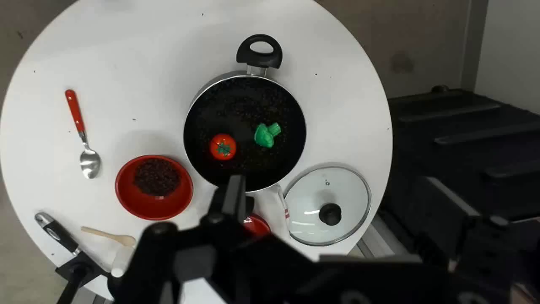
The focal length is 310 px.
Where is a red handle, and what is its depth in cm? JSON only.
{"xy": [70, 93], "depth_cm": 61.2}
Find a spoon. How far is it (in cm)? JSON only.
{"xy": [90, 161], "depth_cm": 67.1}
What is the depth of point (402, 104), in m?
1.30
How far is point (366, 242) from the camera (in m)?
1.08
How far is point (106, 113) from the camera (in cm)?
64.3
